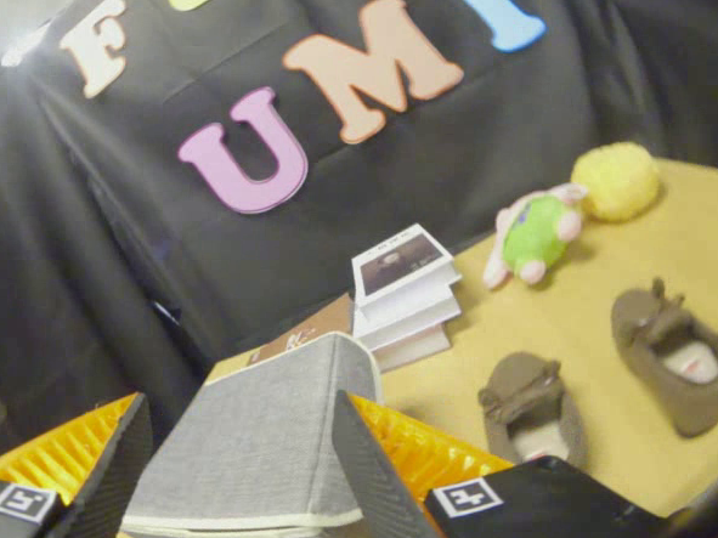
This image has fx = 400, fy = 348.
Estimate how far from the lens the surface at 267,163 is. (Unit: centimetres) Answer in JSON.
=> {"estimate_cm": 98.6}
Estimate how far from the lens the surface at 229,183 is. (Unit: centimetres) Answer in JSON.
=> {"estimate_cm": 101.4}
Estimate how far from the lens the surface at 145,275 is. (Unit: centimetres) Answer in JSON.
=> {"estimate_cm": 101.2}
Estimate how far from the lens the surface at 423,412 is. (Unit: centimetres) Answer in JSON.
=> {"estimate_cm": 46.6}
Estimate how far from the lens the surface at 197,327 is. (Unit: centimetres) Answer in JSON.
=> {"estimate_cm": 106.0}
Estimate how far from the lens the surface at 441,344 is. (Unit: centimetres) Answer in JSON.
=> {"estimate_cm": 57.2}
